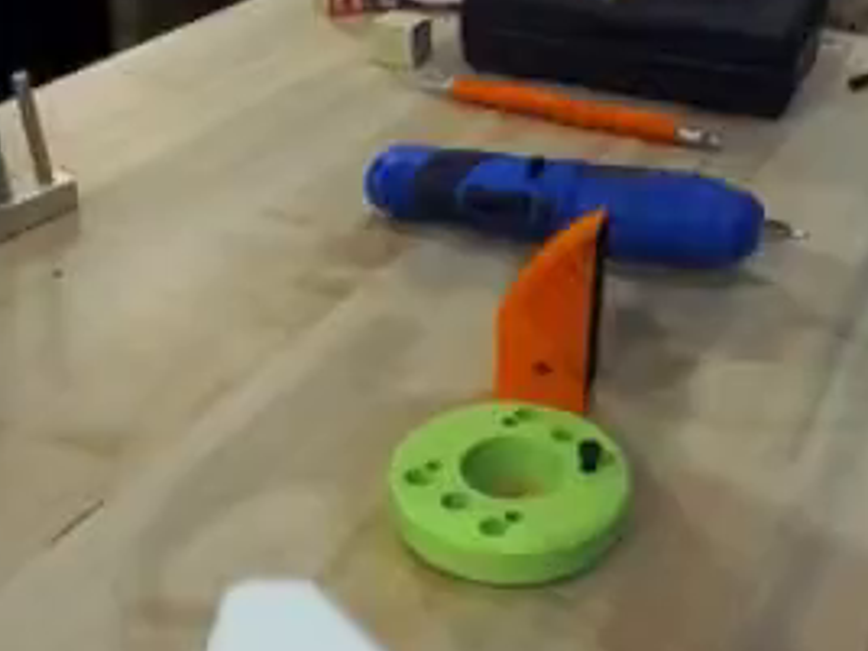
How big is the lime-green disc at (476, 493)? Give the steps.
Actual size: about 8.4 cm
Endpoints: (390, 493), (626, 493)
Size in the image = 626 - 390 = 236 px
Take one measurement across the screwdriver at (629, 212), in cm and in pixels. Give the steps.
Actual size: about 23.2 cm
Endpoints: (366, 180), (793, 233)
Size in the image = sqrt((793 - 366)^2 + (233 - 180)^2) = 430 px
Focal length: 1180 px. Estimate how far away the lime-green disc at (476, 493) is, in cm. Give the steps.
Depth = focal length * actual size / size in the image = 1180 * 8.4 / 236 = 42.0 cm
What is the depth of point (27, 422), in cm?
47.3
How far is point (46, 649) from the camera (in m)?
0.38
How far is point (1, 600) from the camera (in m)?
0.39
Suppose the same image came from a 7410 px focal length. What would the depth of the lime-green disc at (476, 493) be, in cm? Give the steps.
Depth = focal length * actual size / size in the image = 7410 * 8.4 / 236 = 263.7 cm
